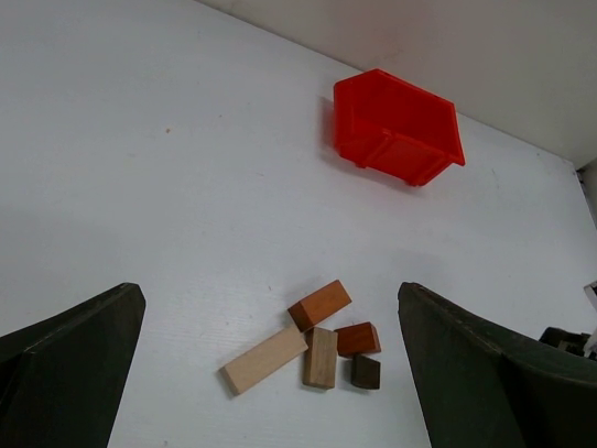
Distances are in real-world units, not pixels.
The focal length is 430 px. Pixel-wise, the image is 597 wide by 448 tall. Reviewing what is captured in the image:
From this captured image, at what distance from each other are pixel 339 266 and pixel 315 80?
0.307 meters

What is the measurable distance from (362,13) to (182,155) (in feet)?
1.185

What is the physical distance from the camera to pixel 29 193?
0.396 m

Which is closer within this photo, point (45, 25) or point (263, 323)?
point (263, 323)

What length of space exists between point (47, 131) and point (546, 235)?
772 mm

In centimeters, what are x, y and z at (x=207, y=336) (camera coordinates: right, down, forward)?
(-8.8, 10.9, 40.9)

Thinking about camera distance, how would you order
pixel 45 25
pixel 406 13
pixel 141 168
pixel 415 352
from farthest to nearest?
pixel 406 13 > pixel 45 25 > pixel 141 168 > pixel 415 352

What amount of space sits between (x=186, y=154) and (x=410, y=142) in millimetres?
286

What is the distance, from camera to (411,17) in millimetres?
654

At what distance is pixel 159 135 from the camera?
493mm

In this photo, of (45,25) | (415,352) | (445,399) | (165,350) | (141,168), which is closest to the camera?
(445,399)

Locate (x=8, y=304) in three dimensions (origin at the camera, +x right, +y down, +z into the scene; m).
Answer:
(-0.242, 0.067, 0.345)

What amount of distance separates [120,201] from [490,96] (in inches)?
25.97

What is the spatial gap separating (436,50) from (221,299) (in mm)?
535

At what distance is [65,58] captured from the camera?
48.5 centimetres

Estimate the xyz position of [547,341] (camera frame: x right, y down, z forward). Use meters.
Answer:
(0.221, 0.105, 0.382)

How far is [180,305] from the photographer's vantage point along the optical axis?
0.412 meters

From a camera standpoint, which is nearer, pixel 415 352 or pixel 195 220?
pixel 415 352

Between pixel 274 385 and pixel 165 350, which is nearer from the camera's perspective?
pixel 165 350

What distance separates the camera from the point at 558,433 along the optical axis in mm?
62

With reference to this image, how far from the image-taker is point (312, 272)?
1.640 ft

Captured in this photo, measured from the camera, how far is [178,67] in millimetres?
555

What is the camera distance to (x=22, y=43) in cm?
46.9
